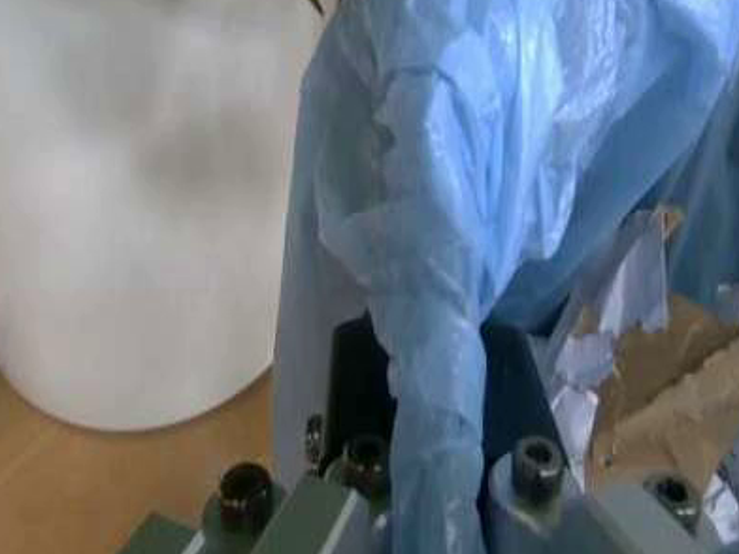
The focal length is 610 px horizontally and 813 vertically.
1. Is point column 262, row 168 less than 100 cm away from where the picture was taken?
yes
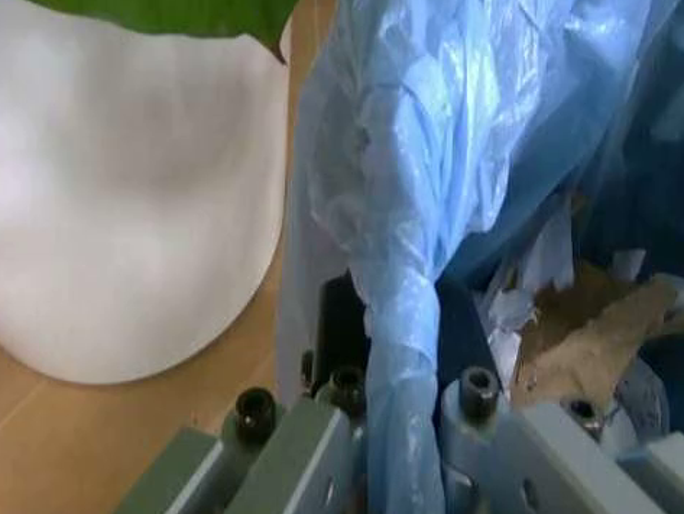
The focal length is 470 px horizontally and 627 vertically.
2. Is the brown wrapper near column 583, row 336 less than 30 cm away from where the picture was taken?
yes
